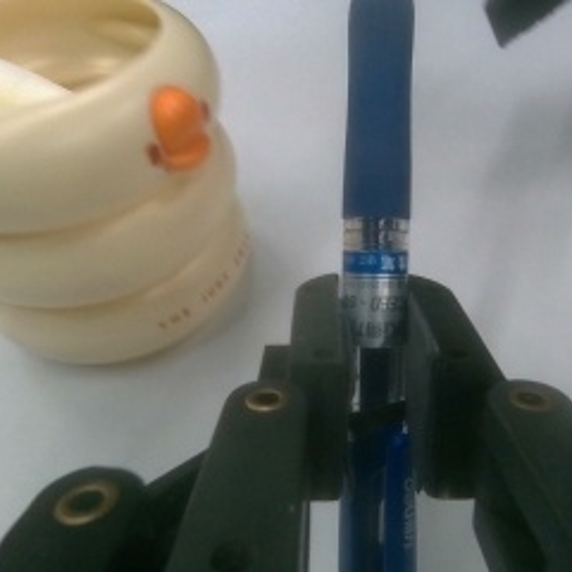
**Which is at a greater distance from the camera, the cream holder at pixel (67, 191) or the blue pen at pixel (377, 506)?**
cream holder

